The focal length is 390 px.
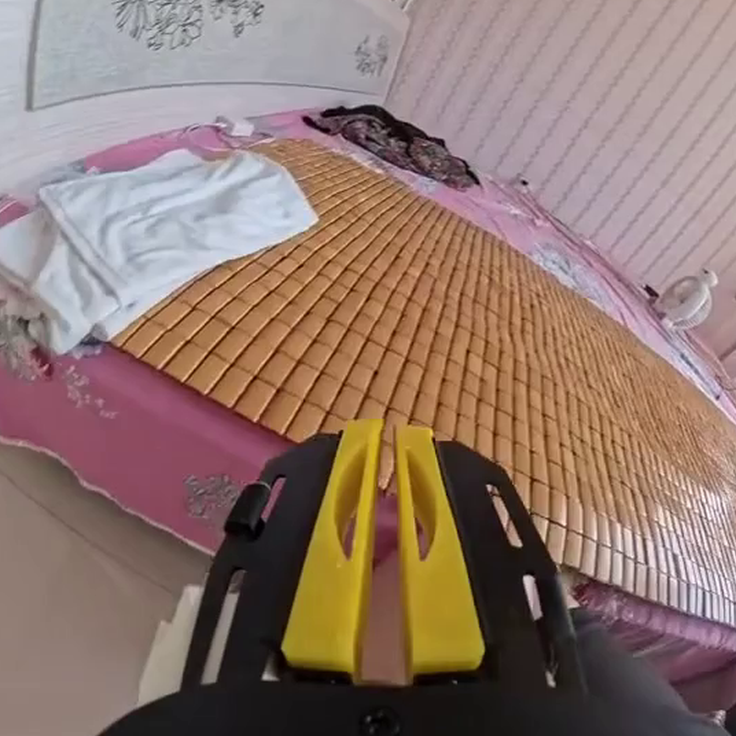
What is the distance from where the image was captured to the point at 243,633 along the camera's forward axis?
57 mm

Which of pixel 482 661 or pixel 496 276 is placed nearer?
pixel 482 661

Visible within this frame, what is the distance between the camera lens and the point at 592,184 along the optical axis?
6.495ft

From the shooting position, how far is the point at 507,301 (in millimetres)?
782

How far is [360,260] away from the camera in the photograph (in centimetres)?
64.9

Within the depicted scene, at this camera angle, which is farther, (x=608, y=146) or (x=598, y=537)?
(x=608, y=146)

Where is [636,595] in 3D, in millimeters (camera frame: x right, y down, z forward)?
(349, 286, 367)

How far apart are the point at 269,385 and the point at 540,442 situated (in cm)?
36.7

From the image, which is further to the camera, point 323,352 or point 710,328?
point 710,328

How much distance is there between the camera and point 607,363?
2.700 ft

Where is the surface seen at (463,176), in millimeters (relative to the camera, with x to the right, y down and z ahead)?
(371, -784, 1451)

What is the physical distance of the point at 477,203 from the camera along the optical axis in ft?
4.360

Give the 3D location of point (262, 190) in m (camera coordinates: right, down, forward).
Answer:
(-0.165, -0.280, 0.568)

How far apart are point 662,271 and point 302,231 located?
8.355 ft

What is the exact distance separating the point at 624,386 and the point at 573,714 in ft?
3.054

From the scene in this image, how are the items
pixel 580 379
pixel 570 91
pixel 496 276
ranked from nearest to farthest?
pixel 580 379, pixel 496 276, pixel 570 91

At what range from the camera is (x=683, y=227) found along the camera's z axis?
1.890 m

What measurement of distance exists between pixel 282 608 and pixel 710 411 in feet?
5.308

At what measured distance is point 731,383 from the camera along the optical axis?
1.444m

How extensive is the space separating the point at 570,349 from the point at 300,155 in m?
0.821

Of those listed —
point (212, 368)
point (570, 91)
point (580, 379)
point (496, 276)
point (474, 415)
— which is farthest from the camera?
point (570, 91)

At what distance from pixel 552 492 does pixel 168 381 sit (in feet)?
1.520

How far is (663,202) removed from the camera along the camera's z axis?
1.864 meters
